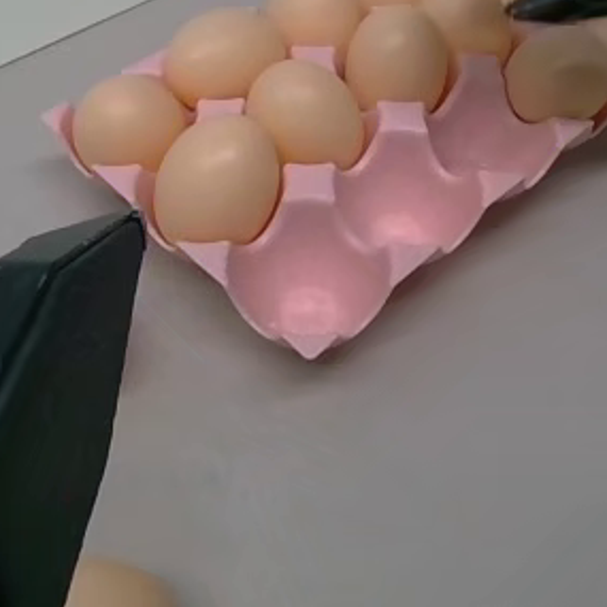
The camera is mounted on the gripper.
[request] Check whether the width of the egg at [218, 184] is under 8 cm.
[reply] Yes
